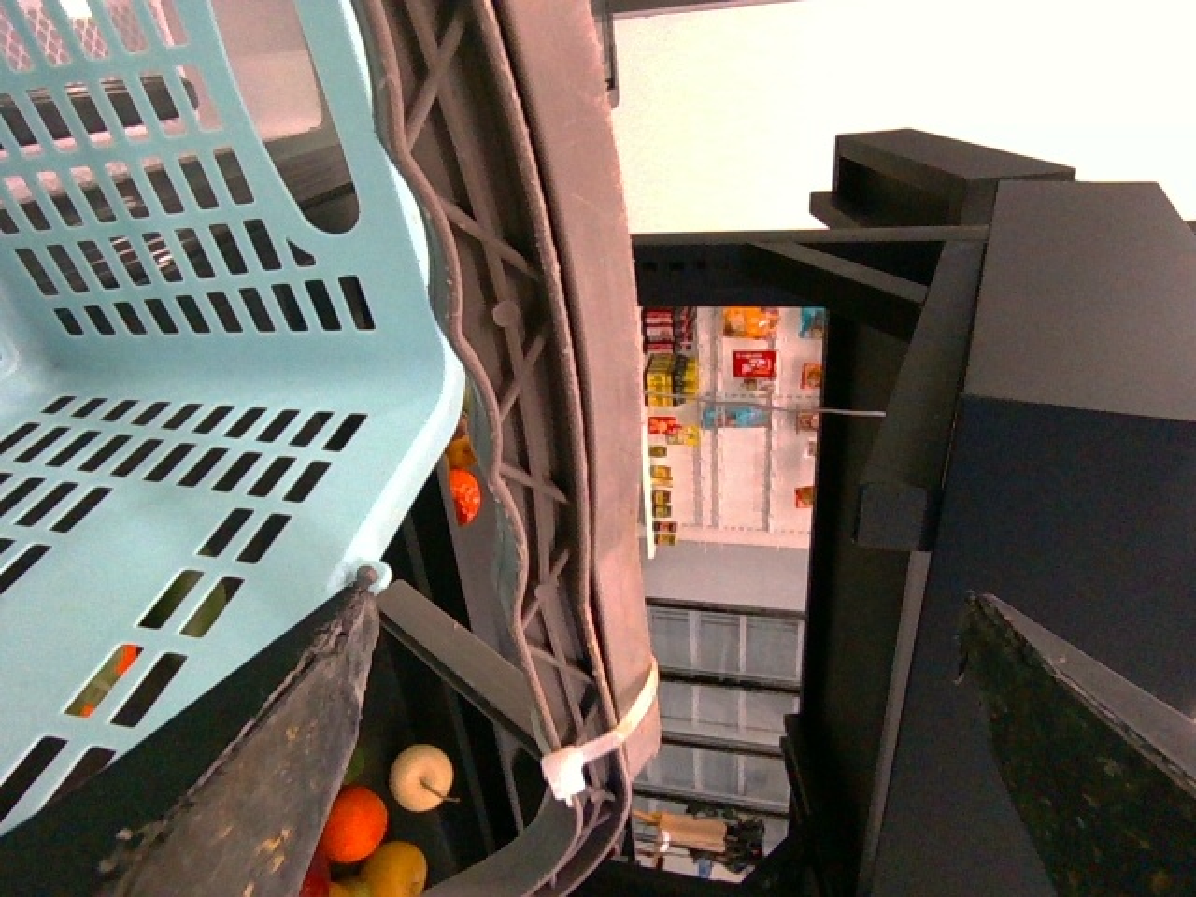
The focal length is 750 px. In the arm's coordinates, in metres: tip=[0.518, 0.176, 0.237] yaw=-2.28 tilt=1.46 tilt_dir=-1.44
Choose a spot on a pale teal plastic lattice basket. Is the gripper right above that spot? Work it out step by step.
Pale teal plastic lattice basket: pixel (227, 421)
Spot straight below the gripper: (545, 613)
Error right in the picture ≈ 0.155 m, after correcting for the viewing angle (in raw pixels, the point is left of the landing spot)
Error up in the picture ≈ 0.094 m
Picture right, in the arm's axes = (cos(yaw), sin(yaw)) = (cos(-2.28), sin(-2.28)) = (-0.651, -0.759)
Picture up, in the arm's axes = (-sin(yaw), cos(yaw)) = (0.759, -0.651)
Move = error right × picture right + error up × picture up = 0.155 × (-0.651, -0.759) + 0.094 × (0.759, -0.651) = (-0.030, -0.179) m
New position = tip + move = (0.518, 0.176) + (-0.030, -0.179) = (0.488, -0.003) m
Distance to move = √((-0.030)² + (-0.179)²) = 0.181 m
Lined up (within 0.02 m)? 0.181 ≥ 0.02, so no
